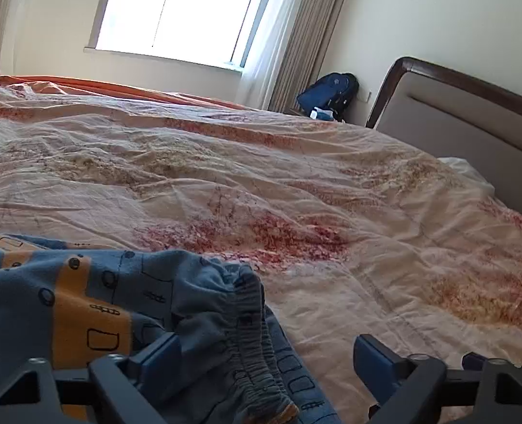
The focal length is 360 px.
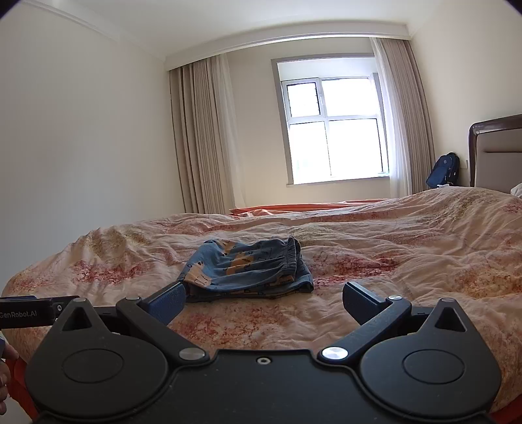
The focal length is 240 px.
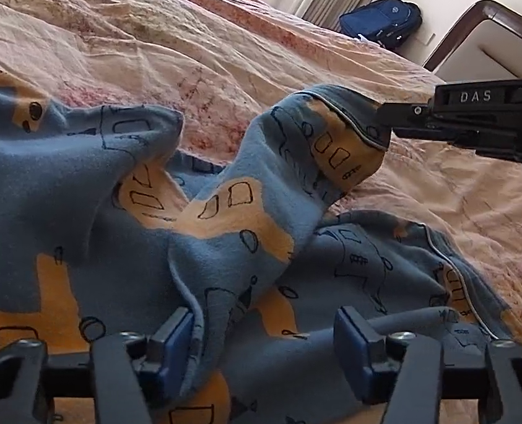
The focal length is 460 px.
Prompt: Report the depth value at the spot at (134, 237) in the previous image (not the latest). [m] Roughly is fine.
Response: 0.7 m.

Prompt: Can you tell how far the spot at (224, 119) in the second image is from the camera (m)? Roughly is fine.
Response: 2.7 m.

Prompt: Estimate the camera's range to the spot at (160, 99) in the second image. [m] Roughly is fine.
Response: 2.5 m.

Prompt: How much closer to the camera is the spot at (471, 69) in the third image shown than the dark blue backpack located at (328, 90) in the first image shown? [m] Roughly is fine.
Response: 0.7 m.

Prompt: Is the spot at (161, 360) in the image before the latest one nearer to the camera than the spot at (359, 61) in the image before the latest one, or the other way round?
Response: The spot at (161, 360) in the image before the latest one.

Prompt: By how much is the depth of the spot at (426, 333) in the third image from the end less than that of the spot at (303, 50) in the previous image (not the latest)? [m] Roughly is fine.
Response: 2.2 m.

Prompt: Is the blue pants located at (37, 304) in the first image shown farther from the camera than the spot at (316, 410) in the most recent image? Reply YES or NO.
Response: NO.

